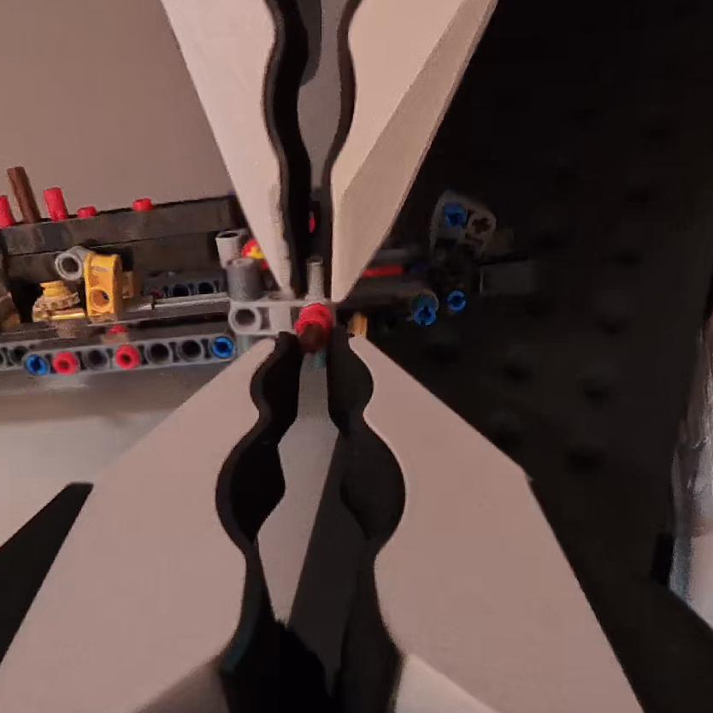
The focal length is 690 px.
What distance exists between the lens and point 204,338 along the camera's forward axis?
0.529 ft

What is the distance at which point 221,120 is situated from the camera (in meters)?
0.137

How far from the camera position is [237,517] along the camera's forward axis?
0.090m

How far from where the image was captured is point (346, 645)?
196 mm

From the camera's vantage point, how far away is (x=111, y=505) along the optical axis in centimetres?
8.9

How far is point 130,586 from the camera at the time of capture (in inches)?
3.00
